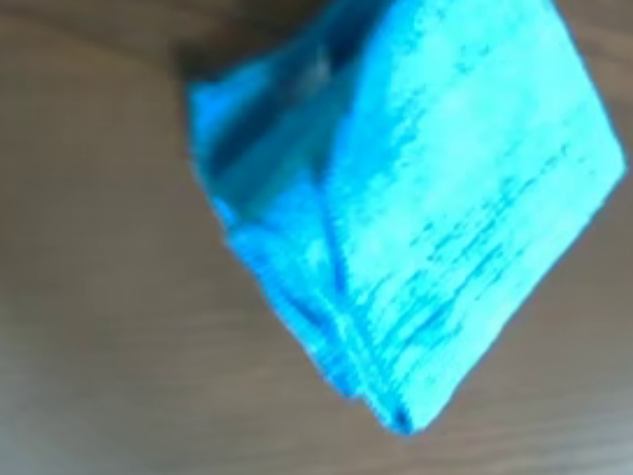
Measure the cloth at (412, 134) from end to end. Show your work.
True span ≈ 12.0 cm
Opposite edges: (328, 10), (523, 297)
Apparent span = √((523 − 328)² + (297 − 10)²) = 347 px
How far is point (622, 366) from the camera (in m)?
0.337
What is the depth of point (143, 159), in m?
0.240
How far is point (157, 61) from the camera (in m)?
0.243
